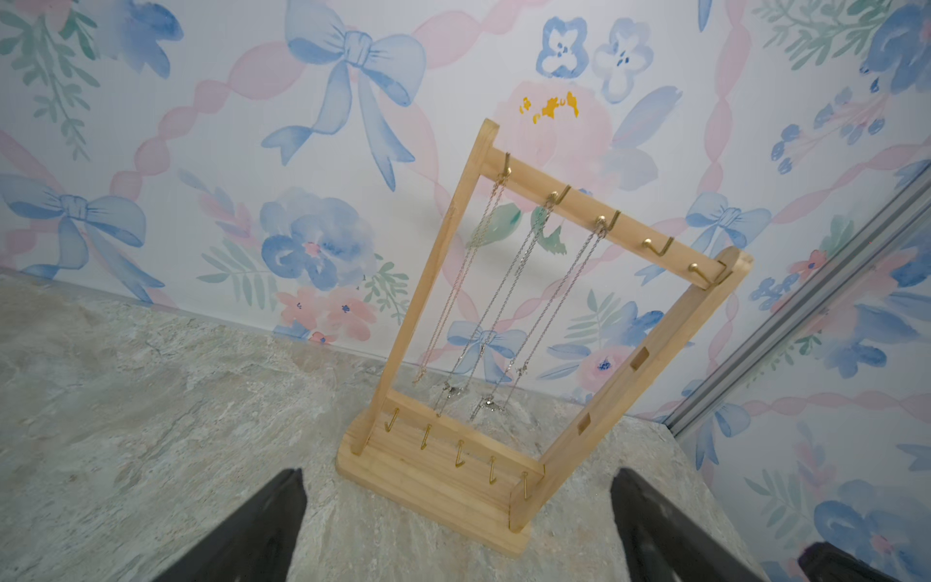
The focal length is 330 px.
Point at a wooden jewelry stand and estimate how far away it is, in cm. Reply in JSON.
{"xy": [463, 479], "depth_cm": 41.5}
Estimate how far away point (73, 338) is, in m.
0.374
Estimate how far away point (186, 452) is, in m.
0.332
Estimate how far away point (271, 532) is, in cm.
7.8
